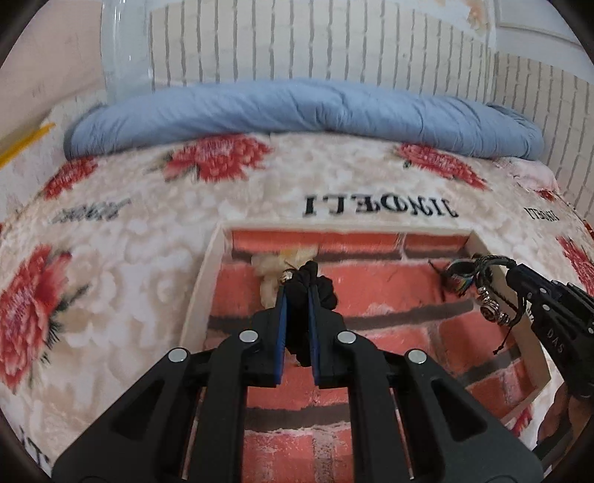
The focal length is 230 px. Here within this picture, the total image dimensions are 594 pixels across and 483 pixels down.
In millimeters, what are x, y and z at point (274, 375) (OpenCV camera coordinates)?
(-7, 42, 60)

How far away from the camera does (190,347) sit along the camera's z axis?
0.136 meters

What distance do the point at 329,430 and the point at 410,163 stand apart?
0.537 meters

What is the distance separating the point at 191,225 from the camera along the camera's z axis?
0.906 ft

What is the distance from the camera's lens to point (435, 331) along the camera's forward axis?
17.4 centimetres

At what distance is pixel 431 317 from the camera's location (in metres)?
0.187

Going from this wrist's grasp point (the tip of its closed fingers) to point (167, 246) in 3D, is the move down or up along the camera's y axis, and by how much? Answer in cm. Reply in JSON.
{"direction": "up", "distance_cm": 2.3}

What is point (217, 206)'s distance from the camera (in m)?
0.311

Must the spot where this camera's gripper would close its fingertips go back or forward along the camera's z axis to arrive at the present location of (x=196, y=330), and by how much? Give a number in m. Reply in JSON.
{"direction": "forward", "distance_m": 0.021}

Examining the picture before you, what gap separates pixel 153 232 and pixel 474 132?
931 millimetres

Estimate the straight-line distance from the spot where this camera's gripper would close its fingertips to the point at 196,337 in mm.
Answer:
87

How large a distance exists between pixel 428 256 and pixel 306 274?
0.652 ft

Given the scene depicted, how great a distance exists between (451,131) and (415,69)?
51.5cm

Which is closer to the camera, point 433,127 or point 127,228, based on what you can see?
point 127,228

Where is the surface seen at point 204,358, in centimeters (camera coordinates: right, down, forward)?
(-3.2, 4.2, 6.7)

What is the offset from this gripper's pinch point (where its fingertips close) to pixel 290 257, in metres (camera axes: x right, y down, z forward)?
(-0.005, -0.016, 0.078)

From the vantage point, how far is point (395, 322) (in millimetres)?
184

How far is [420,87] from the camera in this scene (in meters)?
0.836

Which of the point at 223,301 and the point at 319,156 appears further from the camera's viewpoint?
the point at 319,156

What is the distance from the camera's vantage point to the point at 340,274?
0.227 meters

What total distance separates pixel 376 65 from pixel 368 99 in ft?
1.476

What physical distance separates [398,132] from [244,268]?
59.7cm

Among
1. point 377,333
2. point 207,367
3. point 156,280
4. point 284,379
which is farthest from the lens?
point 156,280

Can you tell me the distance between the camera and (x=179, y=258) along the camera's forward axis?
23.2 cm

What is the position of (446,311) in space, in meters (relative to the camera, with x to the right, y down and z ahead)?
(0.154, 0.077, 0.190)

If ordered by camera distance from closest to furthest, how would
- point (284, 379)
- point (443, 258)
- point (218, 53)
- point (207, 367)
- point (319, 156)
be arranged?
1. point (207, 367)
2. point (284, 379)
3. point (443, 258)
4. point (319, 156)
5. point (218, 53)

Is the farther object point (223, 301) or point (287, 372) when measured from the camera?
point (223, 301)
